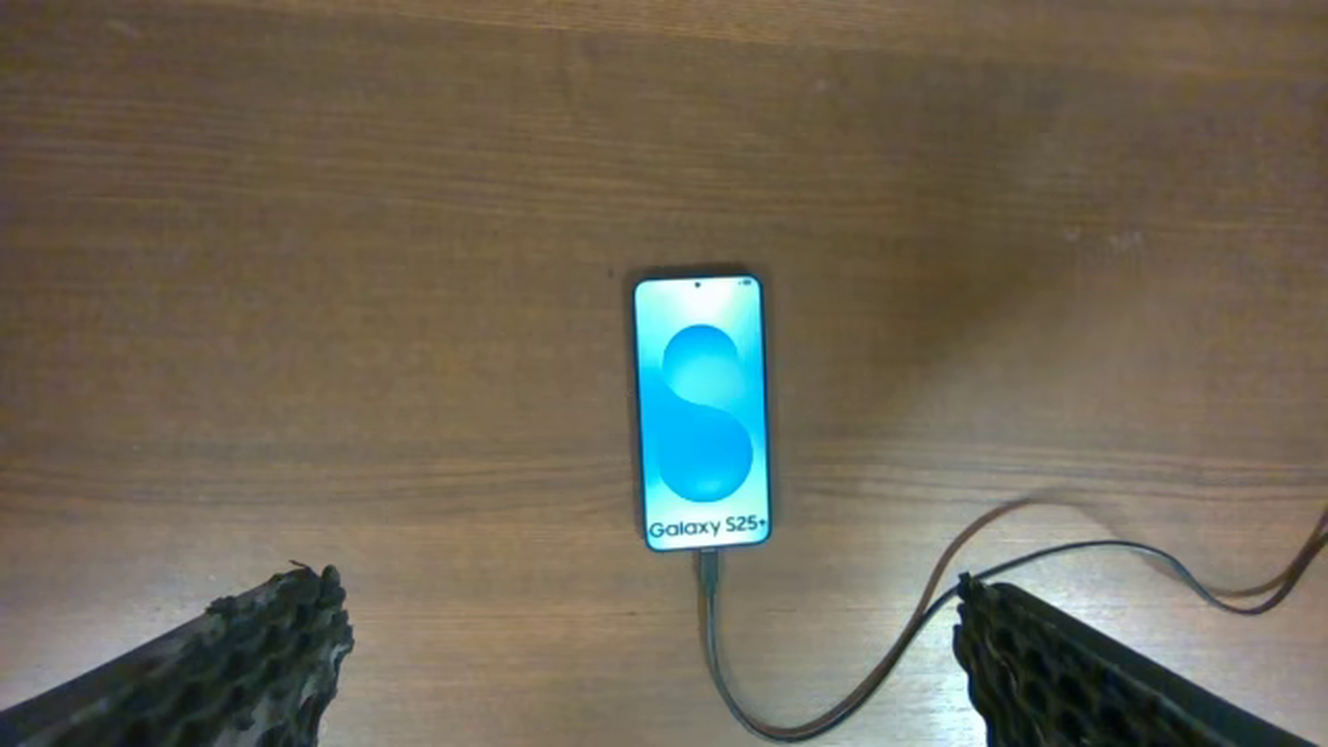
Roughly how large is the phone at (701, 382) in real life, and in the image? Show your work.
Actual size ≈ 15.7 cm
Endpoints: (696, 276), (709, 546)
Size in pixels = √((709 - 696)² + (546 - 276)²) = 270 px
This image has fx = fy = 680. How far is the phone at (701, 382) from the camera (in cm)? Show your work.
Distance = focal length × actual size / size in pixels = 680 × 15.7 / 270 = 39.5 cm
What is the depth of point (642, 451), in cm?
39.0
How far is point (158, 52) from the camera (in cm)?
35.4
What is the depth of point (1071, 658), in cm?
7.7
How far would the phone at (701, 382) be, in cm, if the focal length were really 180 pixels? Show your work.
Distance = focal length × actual size / size in pixels = 180 × 15.7 / 270 = 10.5 cm
